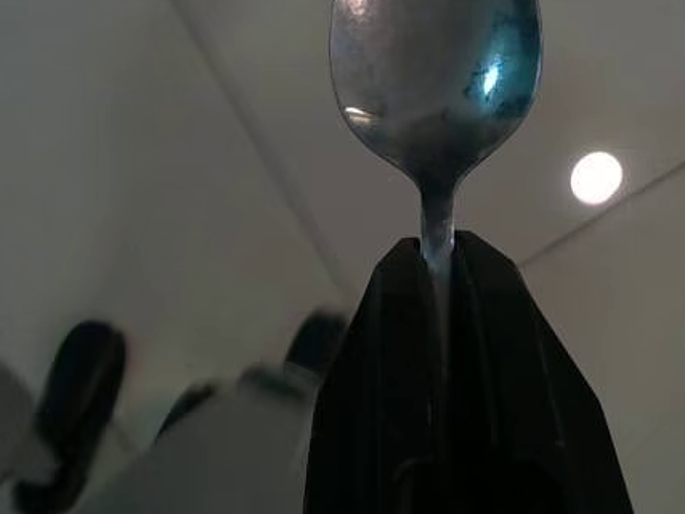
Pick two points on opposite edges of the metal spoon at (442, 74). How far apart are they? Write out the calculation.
Physical size ≈ 4.0 cm
Opposite edges: (331, 74), (539, 74)
Apparent size = 539 - 331 = 208 px
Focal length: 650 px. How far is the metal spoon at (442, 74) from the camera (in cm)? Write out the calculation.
Depth = focal length × physical size / apparent size = 650 × 4.0 / 208 = 12.5 cm
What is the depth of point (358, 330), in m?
0.080
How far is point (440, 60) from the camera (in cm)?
11.6
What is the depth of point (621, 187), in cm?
73.3
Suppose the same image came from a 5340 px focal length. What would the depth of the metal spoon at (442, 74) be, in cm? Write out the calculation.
Depth = focal length × physical size / apparent size = 5340 × 4.0 / 208 = 102.7 cm
